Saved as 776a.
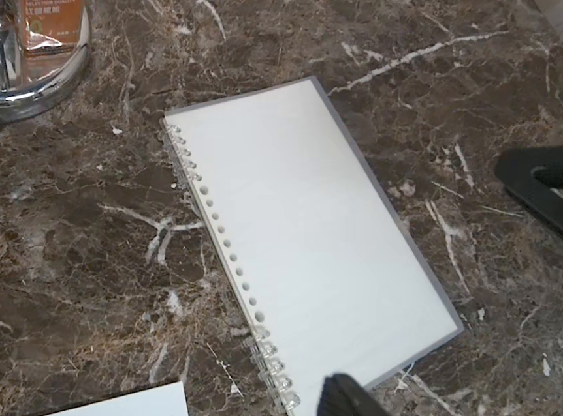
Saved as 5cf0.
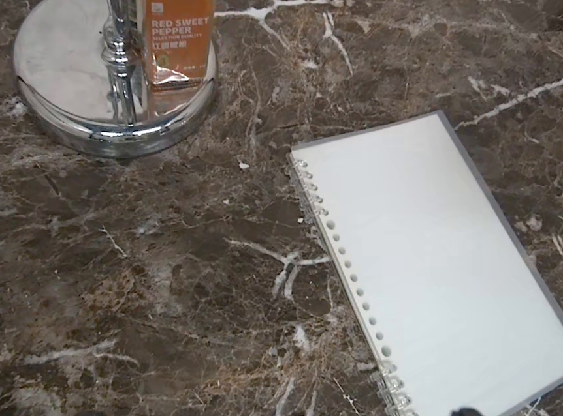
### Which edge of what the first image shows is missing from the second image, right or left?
Right.

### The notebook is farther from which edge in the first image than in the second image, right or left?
Right.

